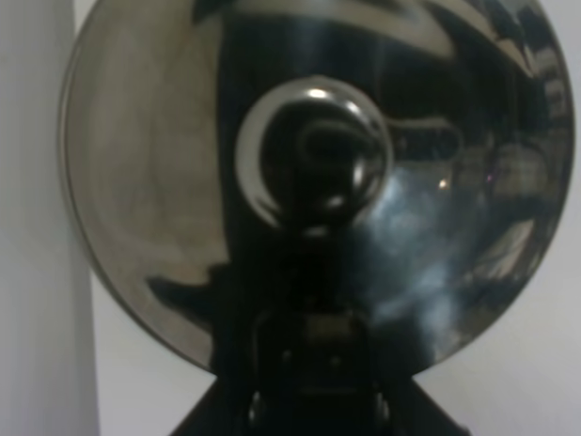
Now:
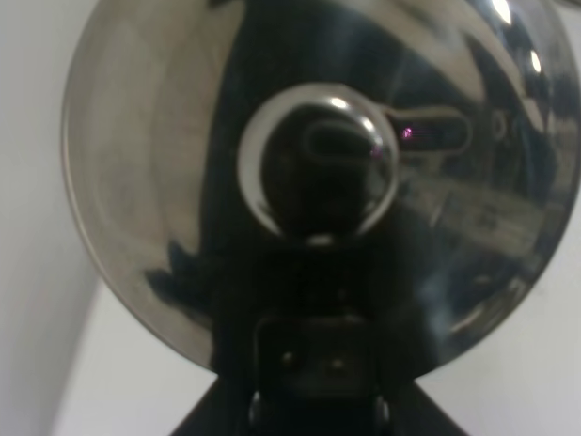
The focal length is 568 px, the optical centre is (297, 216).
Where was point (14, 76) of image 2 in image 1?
out of view
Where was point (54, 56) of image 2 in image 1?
out of view
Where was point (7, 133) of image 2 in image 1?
out of view
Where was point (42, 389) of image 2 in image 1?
out of view
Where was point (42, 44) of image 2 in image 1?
out of view
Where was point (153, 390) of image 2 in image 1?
[160, 423]
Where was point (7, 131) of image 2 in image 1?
out of view
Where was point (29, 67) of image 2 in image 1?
out of view
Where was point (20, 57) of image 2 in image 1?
out of view
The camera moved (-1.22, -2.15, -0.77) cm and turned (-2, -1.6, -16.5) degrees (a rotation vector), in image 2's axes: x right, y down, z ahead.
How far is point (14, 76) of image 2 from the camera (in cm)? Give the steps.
Same point in image 1: out of view, so can't triangulate
Depth ≈ 29.3 cm
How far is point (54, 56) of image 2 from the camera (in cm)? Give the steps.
Same point in image 1: out of view, so can't triangulate
Depth ≈ 29.1 cm
